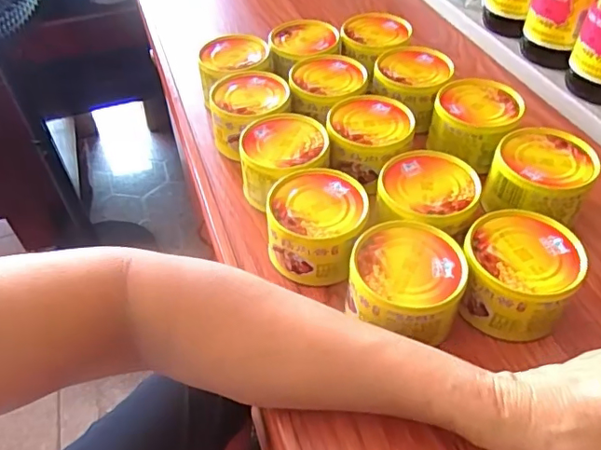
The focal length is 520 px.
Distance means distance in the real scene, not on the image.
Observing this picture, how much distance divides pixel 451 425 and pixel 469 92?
0.993ft

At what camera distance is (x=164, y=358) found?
29.2 cm

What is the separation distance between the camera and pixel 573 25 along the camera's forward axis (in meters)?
0.501

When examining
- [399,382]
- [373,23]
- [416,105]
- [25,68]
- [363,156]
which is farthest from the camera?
[25,68]

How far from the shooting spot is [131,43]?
116.5 cm

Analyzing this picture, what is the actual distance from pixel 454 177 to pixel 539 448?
0.196 meters

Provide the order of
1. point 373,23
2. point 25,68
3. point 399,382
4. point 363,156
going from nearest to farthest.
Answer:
point 399,382, point 363,156, point 373,23, point 25,68

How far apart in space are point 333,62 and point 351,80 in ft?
0.118

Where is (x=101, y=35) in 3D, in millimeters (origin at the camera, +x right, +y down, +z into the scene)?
(-442, -418, 1147)

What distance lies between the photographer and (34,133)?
126.8cm

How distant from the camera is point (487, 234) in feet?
1.138

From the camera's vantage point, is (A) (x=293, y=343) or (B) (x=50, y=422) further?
(B) (x=50, y=422)

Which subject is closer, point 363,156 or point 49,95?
point 363,156

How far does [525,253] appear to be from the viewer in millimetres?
338

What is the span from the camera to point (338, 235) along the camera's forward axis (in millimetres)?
345

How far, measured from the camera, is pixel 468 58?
597 mm

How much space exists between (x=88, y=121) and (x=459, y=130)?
185.9cm

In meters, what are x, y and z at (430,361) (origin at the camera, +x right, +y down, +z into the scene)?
(0.065, 0.069, 0.268)

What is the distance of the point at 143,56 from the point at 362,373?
98.5 centimetres

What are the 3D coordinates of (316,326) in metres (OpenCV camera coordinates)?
(0.008, 0.055, 0.286)

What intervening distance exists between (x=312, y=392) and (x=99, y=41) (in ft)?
3.615

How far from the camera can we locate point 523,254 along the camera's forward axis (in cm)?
33.8

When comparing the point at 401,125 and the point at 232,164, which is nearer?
the point at 401,125
